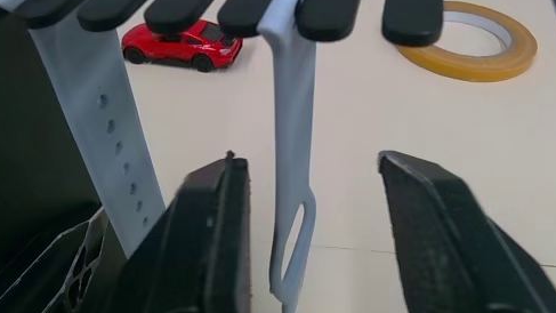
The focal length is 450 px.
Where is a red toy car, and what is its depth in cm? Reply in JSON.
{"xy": [201, 47], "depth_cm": 35.2}
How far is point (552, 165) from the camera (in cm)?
26.8
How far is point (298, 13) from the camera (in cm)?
6.2
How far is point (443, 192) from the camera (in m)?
0.07
